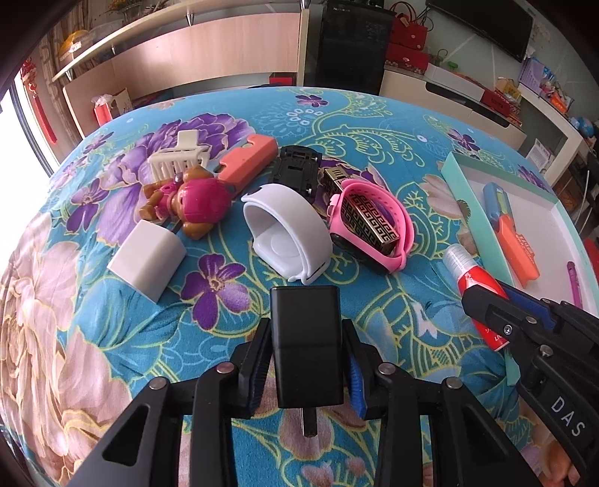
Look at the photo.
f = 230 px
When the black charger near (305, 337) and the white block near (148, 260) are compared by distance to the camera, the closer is the black charger.
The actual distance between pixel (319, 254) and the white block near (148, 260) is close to 9.9 centimeters.
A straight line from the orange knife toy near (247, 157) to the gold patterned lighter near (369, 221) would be 10.8 centimeters long.
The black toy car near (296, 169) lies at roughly 15.9 centimeters from the camera.
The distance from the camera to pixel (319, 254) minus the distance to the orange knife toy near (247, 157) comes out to -4.8 centimeters.
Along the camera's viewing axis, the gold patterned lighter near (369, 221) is 14.5 centimeters out.
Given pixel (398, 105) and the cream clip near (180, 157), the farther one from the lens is pixel (398, 105).
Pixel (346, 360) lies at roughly 8.6 centimeters from the camera.
